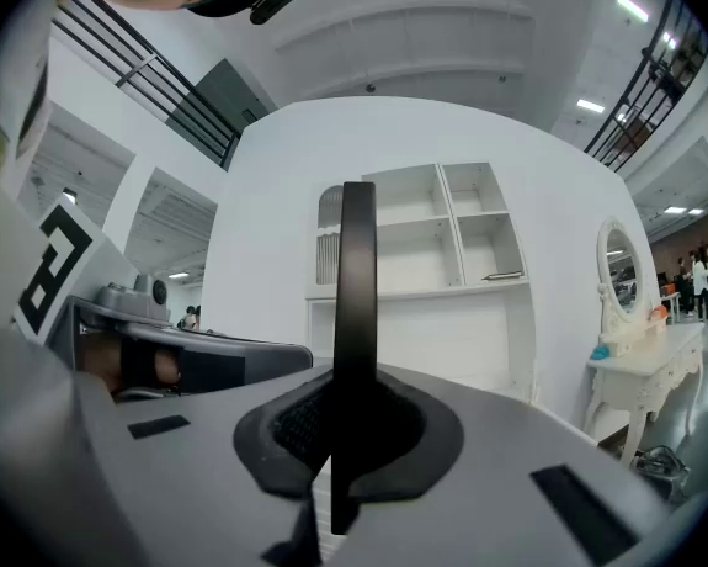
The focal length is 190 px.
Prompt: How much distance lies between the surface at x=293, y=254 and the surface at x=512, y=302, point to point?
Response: It's about 1.30 m.

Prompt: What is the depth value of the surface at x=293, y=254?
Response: The depth is 1.21 m.

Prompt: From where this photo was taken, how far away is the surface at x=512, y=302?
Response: 0.73 m, roughly.

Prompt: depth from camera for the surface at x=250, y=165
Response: Approximately 1.62 m.

